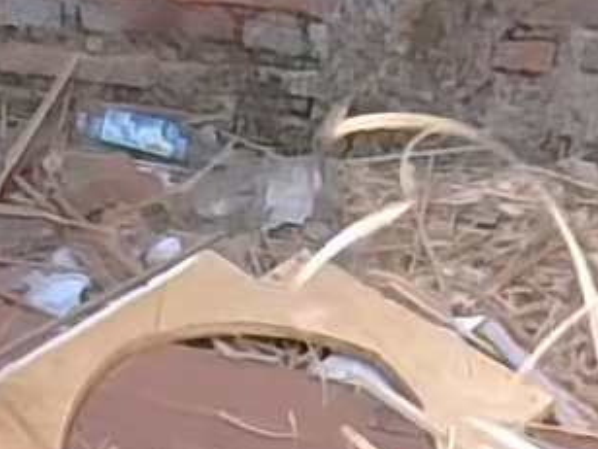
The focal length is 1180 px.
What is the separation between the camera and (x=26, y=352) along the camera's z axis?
3.579 feet

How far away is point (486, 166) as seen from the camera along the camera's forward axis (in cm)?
145.7

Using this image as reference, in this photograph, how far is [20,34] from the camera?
1443 millimetres

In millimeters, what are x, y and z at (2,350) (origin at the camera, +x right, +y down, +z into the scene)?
(-281, 120, 1090)

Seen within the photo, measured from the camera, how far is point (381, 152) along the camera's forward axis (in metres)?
1.452

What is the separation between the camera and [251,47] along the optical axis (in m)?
1.413

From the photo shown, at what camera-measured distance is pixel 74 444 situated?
102.5 centimetres

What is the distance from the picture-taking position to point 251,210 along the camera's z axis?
137.0cm

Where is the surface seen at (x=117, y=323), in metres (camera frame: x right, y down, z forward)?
(-0.179, 0.097, 1.139)

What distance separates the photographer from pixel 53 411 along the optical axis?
1.045 meters

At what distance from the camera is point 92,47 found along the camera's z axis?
56.61 inches

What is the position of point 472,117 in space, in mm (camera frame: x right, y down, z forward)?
(202, -127, 1442)
